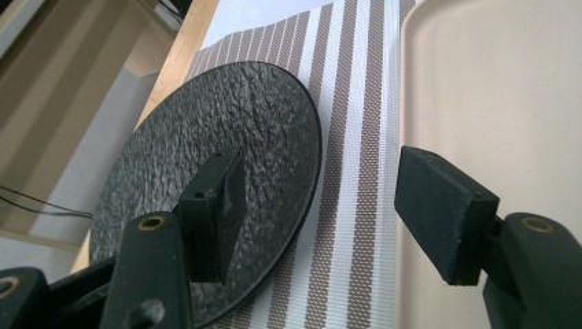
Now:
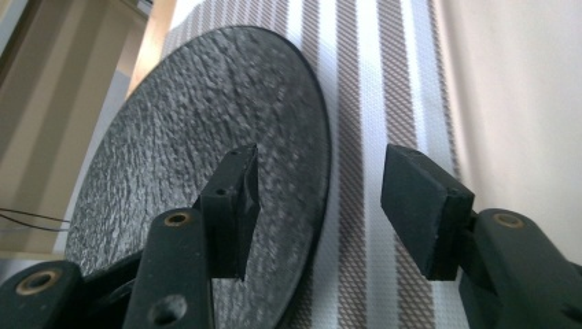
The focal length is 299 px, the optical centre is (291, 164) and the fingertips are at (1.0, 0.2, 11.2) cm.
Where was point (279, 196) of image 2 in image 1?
[280, 190]
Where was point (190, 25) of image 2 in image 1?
[219, 49]
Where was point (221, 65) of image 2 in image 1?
[245, 88]
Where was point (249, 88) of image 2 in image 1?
[265, 110]
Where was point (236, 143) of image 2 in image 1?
[250, 149]
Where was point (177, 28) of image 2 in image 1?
[207, 49]
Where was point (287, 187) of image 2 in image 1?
[286, 184]
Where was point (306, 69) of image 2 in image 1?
[311, 104]
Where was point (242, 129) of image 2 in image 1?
[256, 140]
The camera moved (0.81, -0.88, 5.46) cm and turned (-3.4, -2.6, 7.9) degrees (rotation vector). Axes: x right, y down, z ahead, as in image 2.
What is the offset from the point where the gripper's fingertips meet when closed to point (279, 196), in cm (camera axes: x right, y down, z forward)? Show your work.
In image 1: (280, 190)
Lens distortion: small
Without the rotation = (280, 190) rotated by (3.4, 2.6, -7.9) degrees = (296, 173)
Parallax in y = 173 - 196 = -23 px
Pixels from centre = 173 - 164 = 9 px
Depth = (focal length * move down - pixels from centre * move ahead) / parallax = (299 * (-0.88) - 9 * 5.46) / (-23) = (-263.12 - 49.14) / (-23) = -312.26 / (-23) = 13.6 cm
Right of the camera = (x - centre x) * depth / focal length = (279 - 291) * 13.6 / 299 = -0.5 cm
Down from the camera = (y - centre y) * depth / focal length = (196 - 164) * 13.6 / 299 = 1.5 cm
Offset = (right, down, depth) - fingertips = (-0.5, 1.5, 13.6) - (1.0, 0.2, 11.2) = (-1.5, 1.3, 2.4) cm
If I closed now, would that point be between the fingertips? no
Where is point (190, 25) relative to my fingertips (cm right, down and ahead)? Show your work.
In image 1: (219, 49)
Lens distortion: small
Without the rotation = (219, 49) rotated by (3.4, 2.6, -7.9) degrees = (215, 40)
Parallax in x = 215 - 190 = 25 px
Pixels from centre = 215 - 291 = -76 px
Depth = (focal length * move right - pixels from centre * move ahead) / parallax = (299 * 0.81 - (-76) * 5.46) / 25 = (242.19 - (-414.96)) / 25 = 657.15 / 25 = 26.3 cm
Right of the camera: about -8.9 cm
Down from the camera: about -12.4 cm
Offset = (right, down, depth) - fingertips = (-8.9, -12.4, 26.3) - (1.0, 0.2, 11.2) = (-9.9, -12.6, 15.1) cm
If I closed now, would that point be between the fingertips? no
